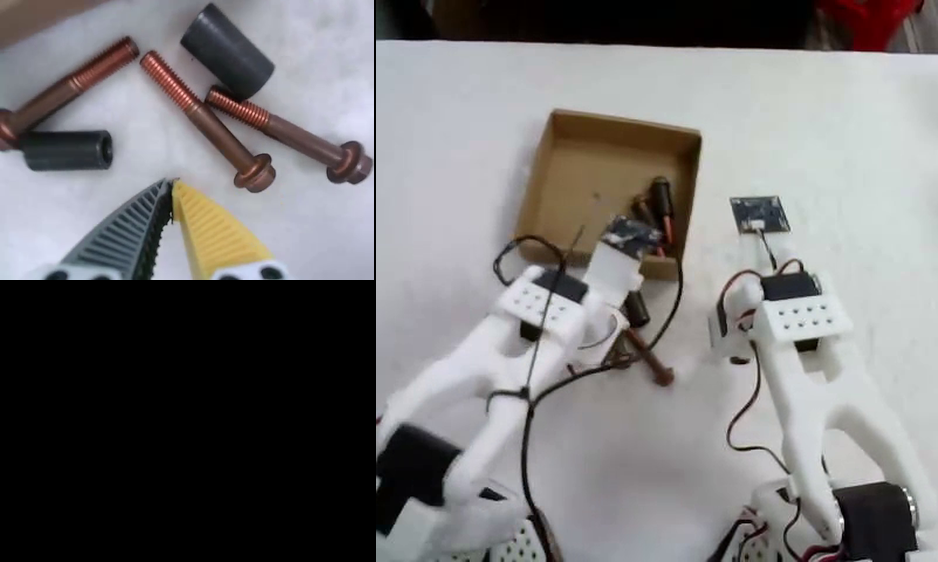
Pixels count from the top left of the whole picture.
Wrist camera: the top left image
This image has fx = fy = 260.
From one end to the other, the loose sleeve at <228, 49> is roughly 0.038 meters.
In reality, the loose sleeve at <228, 49> is 0.019 meters wide.
Seen from the camera, the loose sleeve at <228, 49> lies at a depth of 0.104 meters.
